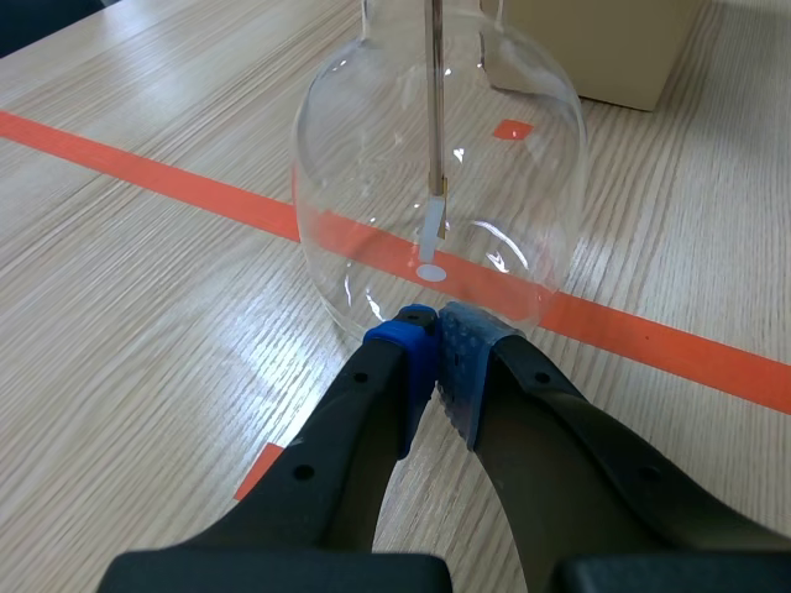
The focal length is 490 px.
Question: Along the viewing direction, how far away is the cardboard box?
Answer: 25.0 cm

